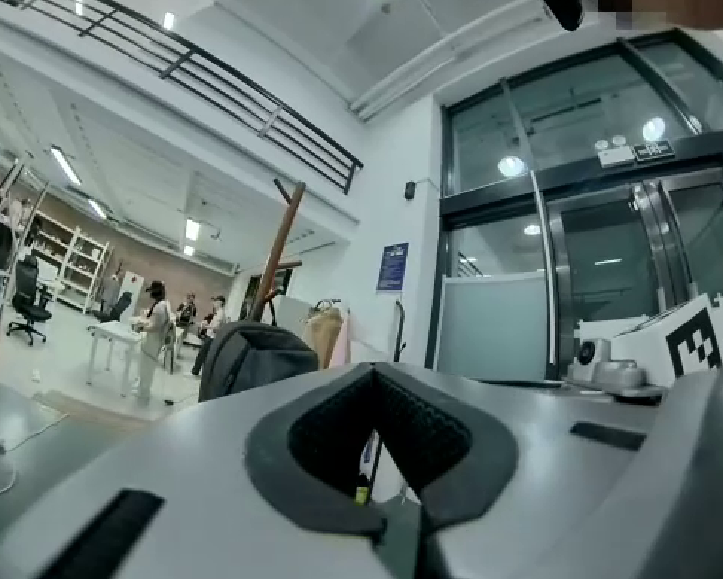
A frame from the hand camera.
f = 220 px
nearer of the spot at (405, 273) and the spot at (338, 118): The spot at (405, 273).
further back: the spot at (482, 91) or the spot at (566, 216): The spot at (482, 91).
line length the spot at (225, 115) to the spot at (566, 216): 3.42 m.
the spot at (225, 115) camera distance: 1.80 m.
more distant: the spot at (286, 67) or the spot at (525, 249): The spot at (286, 67).
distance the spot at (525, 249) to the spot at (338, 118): 3.28 m.
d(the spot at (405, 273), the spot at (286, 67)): 3.47 m.
